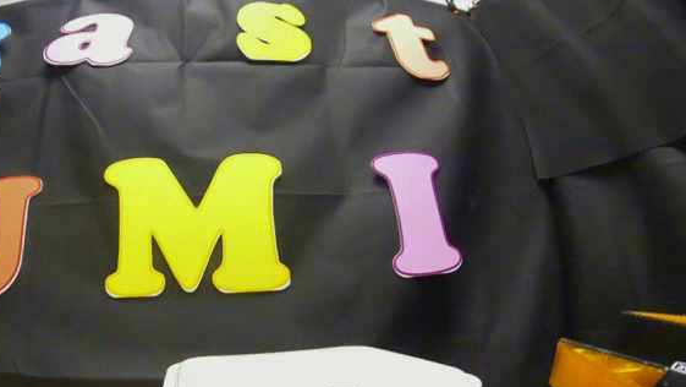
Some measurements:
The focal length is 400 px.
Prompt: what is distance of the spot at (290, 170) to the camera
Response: 0.765 meters.

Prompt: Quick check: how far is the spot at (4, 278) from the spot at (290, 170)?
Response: 0.584 meters.

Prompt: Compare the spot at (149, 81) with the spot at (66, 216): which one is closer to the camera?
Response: The spot at (66, 216).

